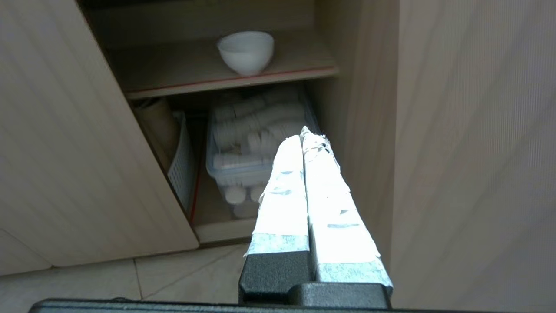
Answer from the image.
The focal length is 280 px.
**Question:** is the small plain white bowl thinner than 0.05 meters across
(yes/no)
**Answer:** No.

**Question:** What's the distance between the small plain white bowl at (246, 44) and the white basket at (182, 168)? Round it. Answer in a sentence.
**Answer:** Going straight from the small plain white bowl at (246, 44) to the white basket at (182, 168) covers 0.41 meters.

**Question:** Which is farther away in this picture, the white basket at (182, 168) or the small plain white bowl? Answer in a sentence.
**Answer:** Measured from the camera, the farther of the white basket at (182, 168) and the small plain white bowl is the white basket.

